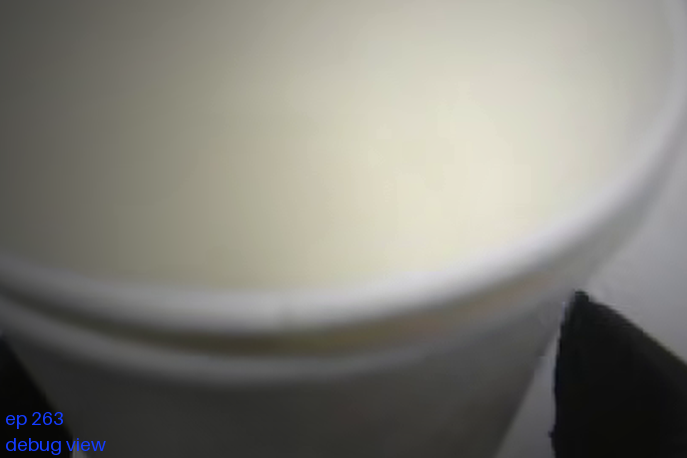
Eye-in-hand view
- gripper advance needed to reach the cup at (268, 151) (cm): 2
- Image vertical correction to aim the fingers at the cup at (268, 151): up
